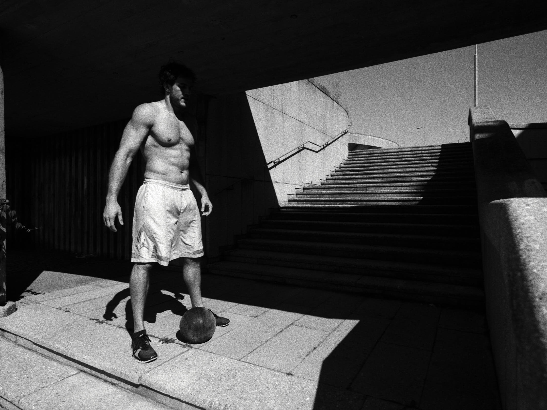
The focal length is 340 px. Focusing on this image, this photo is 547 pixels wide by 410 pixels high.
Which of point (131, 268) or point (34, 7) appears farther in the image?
point (131, 268)

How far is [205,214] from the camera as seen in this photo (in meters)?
3.28

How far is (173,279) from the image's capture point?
16.9 ft

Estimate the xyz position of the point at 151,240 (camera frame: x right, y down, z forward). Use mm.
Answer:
(-970, 281, 2684)

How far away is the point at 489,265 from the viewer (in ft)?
8.39

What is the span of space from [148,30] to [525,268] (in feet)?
13.1

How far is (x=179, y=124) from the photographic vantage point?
2.97m

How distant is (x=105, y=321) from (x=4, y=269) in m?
1.32

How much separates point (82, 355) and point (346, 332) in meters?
2.10

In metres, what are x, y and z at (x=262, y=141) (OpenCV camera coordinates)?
(-0.24, -1.35, 7.09)

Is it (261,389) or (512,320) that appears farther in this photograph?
(261,389)

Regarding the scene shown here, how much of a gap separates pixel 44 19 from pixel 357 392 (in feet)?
14.8

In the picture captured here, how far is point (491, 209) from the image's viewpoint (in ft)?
6.13

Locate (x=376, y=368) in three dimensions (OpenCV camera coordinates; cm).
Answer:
(71, 112, 229)

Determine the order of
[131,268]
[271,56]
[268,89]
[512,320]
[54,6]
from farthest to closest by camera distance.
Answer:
[268,89]
[131,268]
[271,56]
[54,6]
[512,320]

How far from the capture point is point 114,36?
381 cm

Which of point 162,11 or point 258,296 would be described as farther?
point 258,296

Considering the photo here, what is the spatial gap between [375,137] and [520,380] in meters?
19.0

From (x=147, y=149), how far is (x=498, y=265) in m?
2.59

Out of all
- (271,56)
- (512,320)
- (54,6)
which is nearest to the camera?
(512,320)

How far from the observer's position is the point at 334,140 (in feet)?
35.1

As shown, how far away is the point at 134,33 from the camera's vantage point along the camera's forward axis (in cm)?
375

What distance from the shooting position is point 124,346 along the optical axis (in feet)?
8.71
